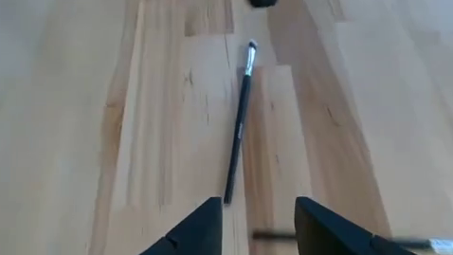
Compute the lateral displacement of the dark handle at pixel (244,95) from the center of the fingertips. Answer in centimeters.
left: 0.3
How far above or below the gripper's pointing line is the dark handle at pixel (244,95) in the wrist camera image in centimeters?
up: 1.5
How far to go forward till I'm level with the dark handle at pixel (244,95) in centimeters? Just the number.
14.2
